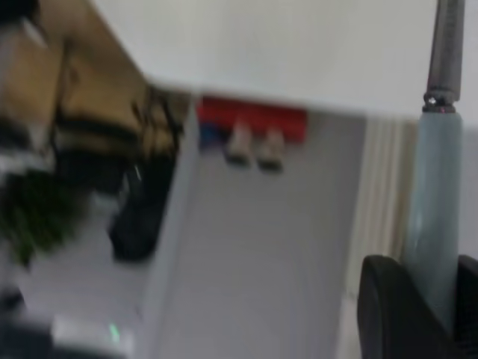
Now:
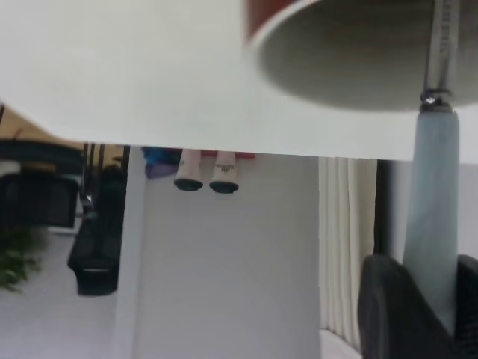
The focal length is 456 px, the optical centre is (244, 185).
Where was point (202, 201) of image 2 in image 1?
[247, 181]
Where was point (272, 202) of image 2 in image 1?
[314, 186]
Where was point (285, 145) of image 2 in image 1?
[342, 91]
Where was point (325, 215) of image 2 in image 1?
[365, 194]
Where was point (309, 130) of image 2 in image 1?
[366, 73]
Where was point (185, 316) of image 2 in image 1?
[219, 282]
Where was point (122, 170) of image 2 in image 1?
[171, 155]
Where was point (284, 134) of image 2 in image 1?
[343, 77]
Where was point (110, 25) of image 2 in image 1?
out of view
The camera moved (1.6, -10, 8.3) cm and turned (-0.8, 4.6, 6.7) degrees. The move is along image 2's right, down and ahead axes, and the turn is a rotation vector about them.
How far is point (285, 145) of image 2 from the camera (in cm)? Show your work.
In image 1: (342, 91)
Lens distortion: small
Corrected for the turn = (342, 91) rotated by (0.8, -4.6, -6.7) degrees = (293, 77)
Disparity in y = 77 − 145 = -68 px
Pixels from centre = 77 − 185 = -108 px
Depth = (focal length × move down − pixels from centre × move ahead) / disparity = (456 × (-10) − (-108) × 8.3) / (-68) = (-4560 − (-896.4)) / (-68) = -3663.6 / (-68) = 53.9 cm
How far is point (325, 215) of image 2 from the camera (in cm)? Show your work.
In image 1: (365, 194)
Lens distortion: small
Corrected for the turn = (365, 194) rotated by (0.8, -4.6, -6.7) degrees = (326, 176)
Disparity in y = 176 − 215 = -39 px
Pixels from centre = 176 − 185 = -9 px
Depth = (focal length × move down − pixels from centre × move ahead) / disparity = (456 × (-10) − (-9) × 8.3) / (-39) = (-4560 − (-74.7)) / (-39) = -4485.3 / (-39) = 115.0 cm
